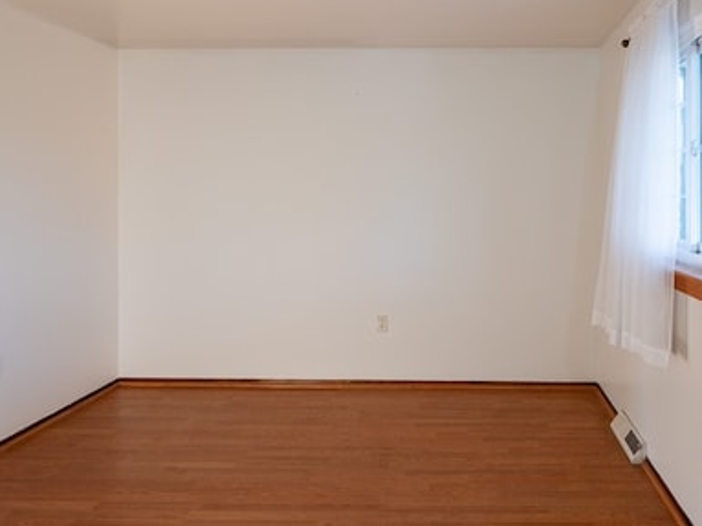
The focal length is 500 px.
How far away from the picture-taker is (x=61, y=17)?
2.79m

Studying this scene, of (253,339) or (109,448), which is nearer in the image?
(109,448)

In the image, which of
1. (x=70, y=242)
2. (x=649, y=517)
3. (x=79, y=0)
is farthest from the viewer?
(x=70, y=242)

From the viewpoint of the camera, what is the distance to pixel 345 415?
304 centimetres

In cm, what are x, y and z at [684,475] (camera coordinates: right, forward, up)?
(131, 192, -83)

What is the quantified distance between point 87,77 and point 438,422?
117 inches

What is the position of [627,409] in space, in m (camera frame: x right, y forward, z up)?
(1.48, 2.60, -0.77)

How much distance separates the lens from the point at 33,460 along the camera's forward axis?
2654mm

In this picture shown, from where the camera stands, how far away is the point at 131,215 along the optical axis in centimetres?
354

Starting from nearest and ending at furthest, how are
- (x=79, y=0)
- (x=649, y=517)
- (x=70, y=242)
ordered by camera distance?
(x=649, y=517) < (x=79, y=0) < (x=70, y=242)

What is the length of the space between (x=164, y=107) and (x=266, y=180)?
855 millimetres

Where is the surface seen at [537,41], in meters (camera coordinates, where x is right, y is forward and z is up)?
(1.17, 2.92, 1.39)

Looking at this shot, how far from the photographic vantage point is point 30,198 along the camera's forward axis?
112 inches

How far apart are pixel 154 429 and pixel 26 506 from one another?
728 millimetres

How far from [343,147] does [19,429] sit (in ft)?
7.92

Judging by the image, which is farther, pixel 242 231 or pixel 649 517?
pixel 242 231

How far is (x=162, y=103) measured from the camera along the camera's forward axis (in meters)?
3.42

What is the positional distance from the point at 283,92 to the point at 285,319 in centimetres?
154

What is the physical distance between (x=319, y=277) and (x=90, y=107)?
179 centimetres

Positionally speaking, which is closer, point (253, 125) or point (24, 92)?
point (24, 92)

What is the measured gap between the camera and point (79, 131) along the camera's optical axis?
10.3 ft

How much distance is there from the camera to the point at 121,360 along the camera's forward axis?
12.0ft

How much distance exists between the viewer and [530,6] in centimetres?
236
